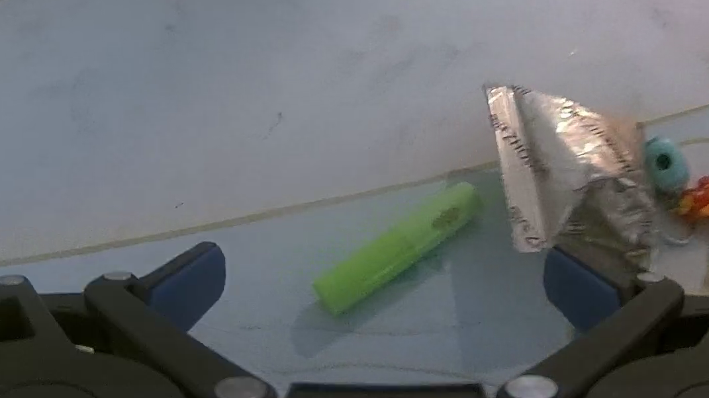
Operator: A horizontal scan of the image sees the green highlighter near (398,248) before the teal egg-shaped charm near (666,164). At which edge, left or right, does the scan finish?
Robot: right
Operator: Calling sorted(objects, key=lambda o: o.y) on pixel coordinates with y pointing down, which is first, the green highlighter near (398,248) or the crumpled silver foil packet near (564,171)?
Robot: the crumpled silver foil packet
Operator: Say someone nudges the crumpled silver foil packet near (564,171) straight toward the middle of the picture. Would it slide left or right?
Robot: left
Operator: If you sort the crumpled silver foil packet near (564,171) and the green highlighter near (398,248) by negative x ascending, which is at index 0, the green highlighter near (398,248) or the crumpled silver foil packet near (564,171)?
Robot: the crumpled silver foil packet
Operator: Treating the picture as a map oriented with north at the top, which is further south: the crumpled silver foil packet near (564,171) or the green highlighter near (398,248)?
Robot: the green highlighter
